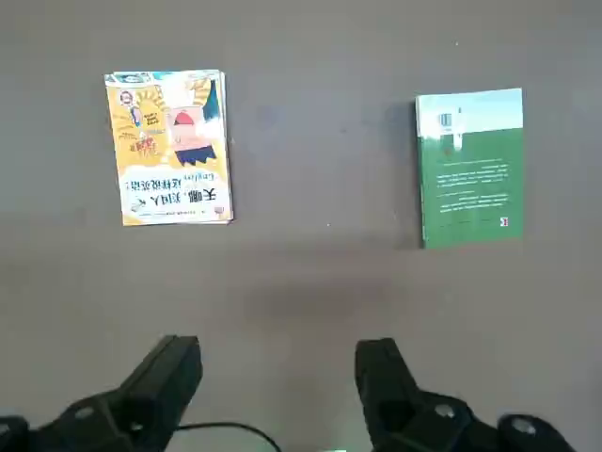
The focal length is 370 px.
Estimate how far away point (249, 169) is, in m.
0.600
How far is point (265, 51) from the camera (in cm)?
56.9
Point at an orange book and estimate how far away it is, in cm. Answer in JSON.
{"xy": [170, 145], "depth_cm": 56.8}
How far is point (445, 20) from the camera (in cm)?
56.3
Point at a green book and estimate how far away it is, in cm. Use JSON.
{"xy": [469, 169], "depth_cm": 58.1}
